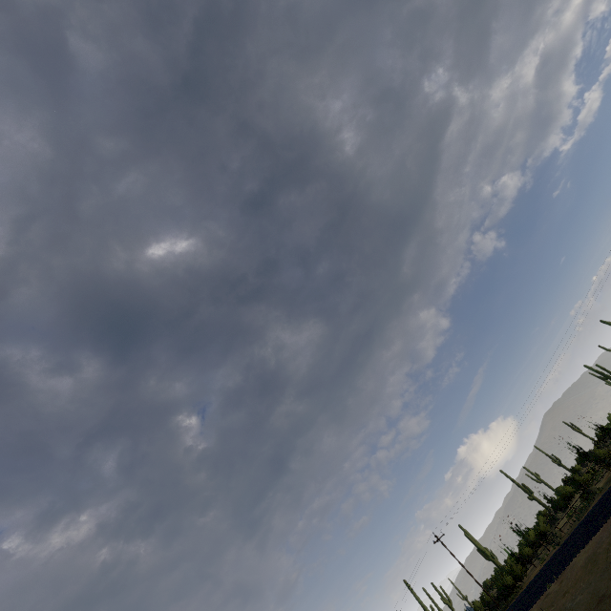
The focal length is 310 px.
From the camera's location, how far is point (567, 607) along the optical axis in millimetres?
14742

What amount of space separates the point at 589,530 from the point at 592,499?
28.1ft

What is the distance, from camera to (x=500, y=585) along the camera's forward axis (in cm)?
3319

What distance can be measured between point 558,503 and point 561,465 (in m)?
40.3

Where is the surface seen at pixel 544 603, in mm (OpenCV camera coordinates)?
(14372, 17929, 18359)

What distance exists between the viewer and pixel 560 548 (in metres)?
25.0

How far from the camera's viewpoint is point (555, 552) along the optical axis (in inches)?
1036

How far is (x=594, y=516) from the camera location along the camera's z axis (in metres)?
21.5

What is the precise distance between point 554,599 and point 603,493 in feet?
40.6

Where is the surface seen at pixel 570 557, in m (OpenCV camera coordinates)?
(17.21, 16.34, 19.84)

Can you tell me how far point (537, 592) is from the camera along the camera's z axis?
851 inches

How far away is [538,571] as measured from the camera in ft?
91.7

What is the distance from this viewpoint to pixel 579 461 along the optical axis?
6669cm

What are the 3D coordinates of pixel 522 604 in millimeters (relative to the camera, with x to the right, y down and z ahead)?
(16863, 23237, 23719)

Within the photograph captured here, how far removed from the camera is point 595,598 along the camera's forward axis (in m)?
12.7
